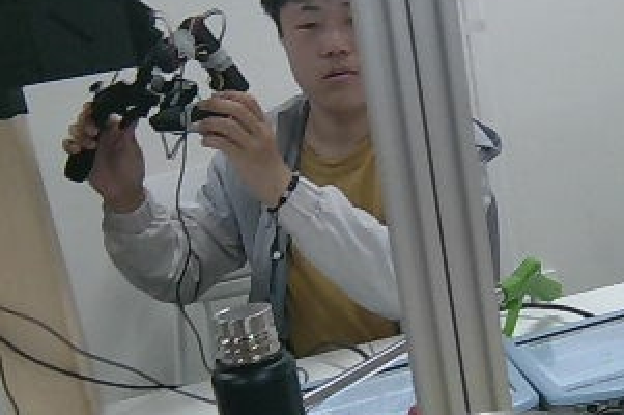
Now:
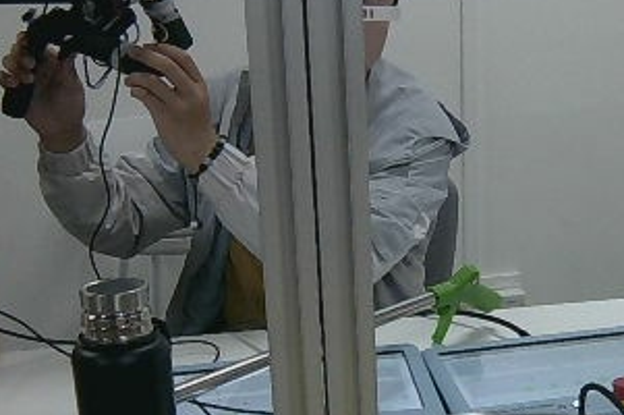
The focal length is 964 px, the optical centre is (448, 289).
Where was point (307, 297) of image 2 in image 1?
[436, 290]
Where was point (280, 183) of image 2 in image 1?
[401, 193]
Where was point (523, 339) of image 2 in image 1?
[588, 320]
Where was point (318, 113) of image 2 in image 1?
[426, 127]
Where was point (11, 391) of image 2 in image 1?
out of view
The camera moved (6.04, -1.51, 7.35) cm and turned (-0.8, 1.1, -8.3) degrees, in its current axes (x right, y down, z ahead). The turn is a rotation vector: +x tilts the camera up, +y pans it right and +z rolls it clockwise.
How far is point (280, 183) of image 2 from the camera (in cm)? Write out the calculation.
Same point in image 1: (401, 193)
Lens distortion: small
Corrected for the turn = (401, 193) rotated by (0.8, -1.1, 8.3) degrees = (398, 172)
Parallax in x = 398 - 280 = 118 px
Pixels from centre = 398 - 448 = -50 px
Depth = (focal length * move right - pixels from centre * move ahead) / parallax = (964 * 6.04 - (-50) * 7.35) / 118 = (5822.56 - (-367.5)) / 118 = 6190.06 / 118 = 52.5 cm
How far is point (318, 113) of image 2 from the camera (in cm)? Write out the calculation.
Same point in image 1: (426, 127)
Lens distortion: small
Corrected for the turn = (426, 127) rotated by (0.8, -1.1, 8.3) degrees = (432, 110)
Parallax in x = 432 - 318 = 114 px
Pixels from centre = 432 - 448 = -16 px
Depth = (focal length * move right - pixels from centre * move ahead) / parallax = (964 * 6.04 - (-16) * 7.35) / 114 = (5822.56 - (-117.6)) / 114 = 5940.16 / 114 = 52.1 cm
